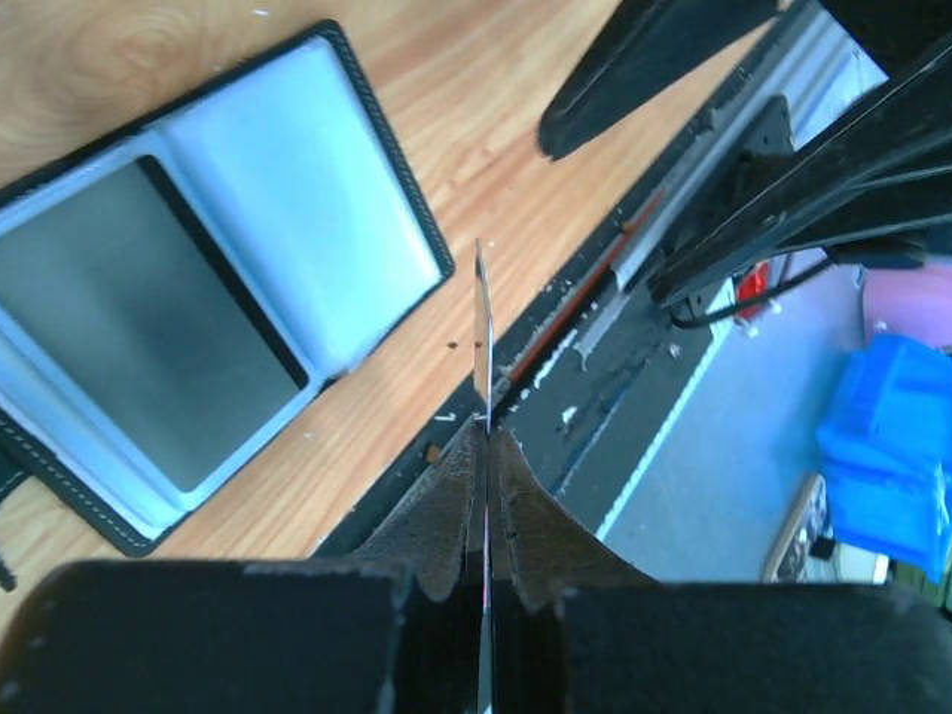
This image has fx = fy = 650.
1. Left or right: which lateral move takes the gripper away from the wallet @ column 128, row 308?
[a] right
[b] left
[a] right
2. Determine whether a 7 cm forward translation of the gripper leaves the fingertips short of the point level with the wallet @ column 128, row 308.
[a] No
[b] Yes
[a] No
